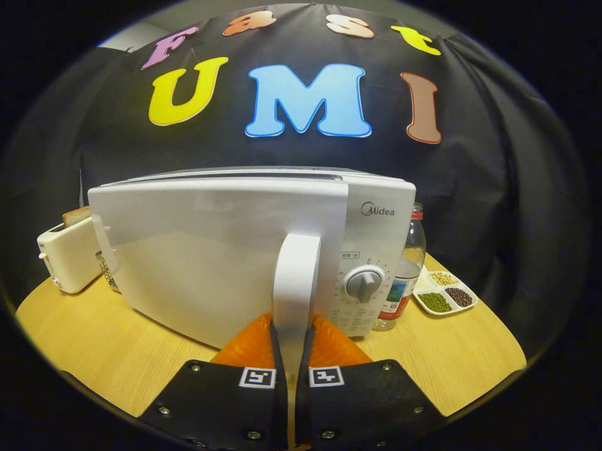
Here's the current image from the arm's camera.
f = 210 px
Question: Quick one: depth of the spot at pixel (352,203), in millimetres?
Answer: Approx. 162 millimetres.

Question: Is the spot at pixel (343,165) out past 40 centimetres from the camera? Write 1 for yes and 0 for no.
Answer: 1

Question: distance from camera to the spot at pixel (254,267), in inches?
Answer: Approx. 5.2 inches.

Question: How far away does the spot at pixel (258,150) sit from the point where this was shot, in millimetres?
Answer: Approx. 529 millimetres.

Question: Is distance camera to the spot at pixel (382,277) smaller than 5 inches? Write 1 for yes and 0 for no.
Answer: 0

